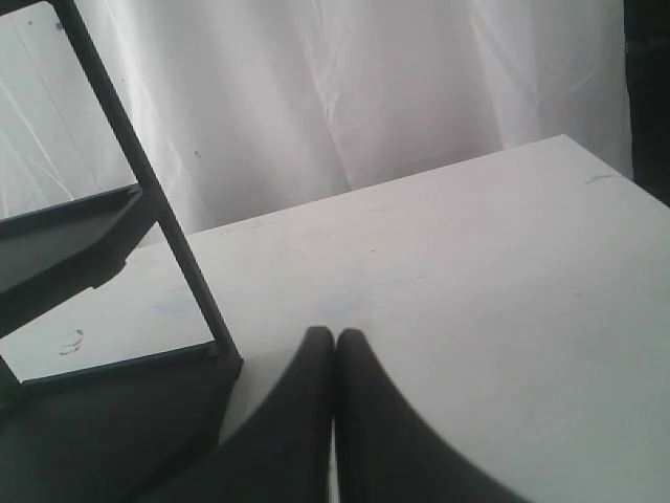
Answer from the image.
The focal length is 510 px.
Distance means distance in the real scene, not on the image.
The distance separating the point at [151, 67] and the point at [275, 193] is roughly 23 centimetres.
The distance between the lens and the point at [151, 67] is 65 centimetres.
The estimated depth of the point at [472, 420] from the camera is 34 centimetres.
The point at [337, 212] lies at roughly 65 centimetres from the camera.
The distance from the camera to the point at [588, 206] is 48 centimetres.
